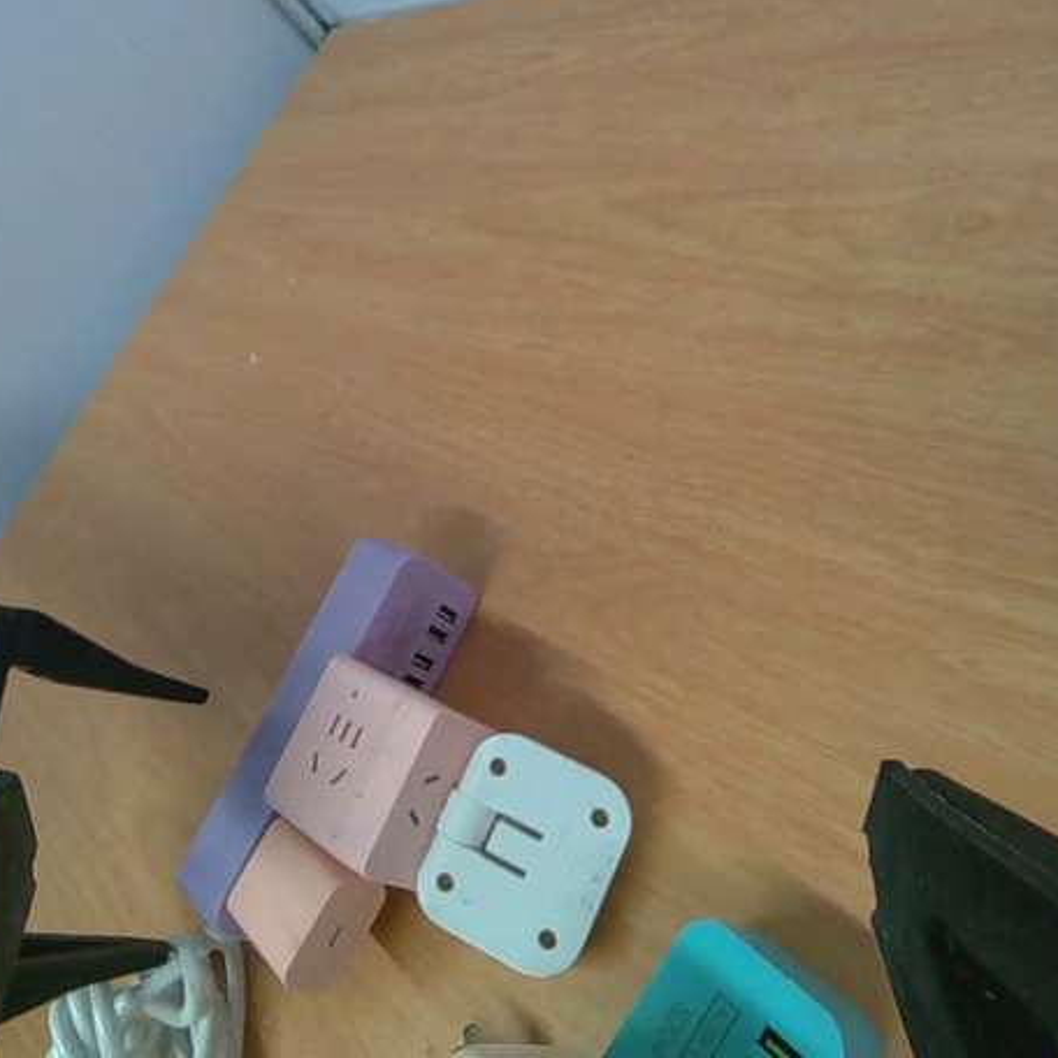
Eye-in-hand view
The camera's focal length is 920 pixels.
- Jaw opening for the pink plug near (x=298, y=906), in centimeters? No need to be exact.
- That'd be about 5cm.
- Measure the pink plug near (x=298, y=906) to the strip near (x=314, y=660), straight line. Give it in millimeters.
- It comes to 89mm.
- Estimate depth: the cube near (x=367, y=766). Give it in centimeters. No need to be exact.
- Around 31cm.
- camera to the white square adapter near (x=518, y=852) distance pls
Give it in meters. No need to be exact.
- About 0.29m from the camera.
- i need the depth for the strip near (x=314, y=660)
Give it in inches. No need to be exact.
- The camera is 14in from the strip near (x=314, y=660).
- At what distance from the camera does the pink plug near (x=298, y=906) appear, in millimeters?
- Approximately 308mm.
